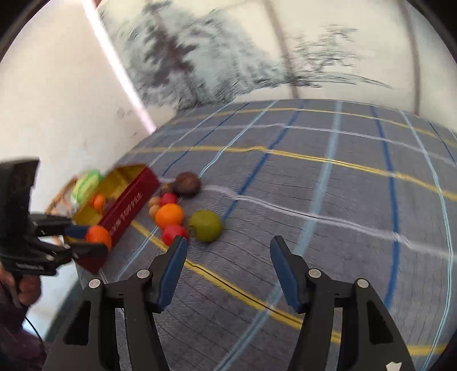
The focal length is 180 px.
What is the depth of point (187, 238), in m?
0.205
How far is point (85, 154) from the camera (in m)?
0.850
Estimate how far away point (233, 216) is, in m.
0.216
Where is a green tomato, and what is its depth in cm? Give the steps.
Position in the image: (206, 225)
Edge pixels: (193, 213), (218, 238)
Size in pixels = √((218 − 193)² + (238 − 213)²) = 35 px
Physical size ≈ 3.9 cm
Depth = focal length × physical size / size in pixels = 180 × 3.9 / 35 = 20.1 cm
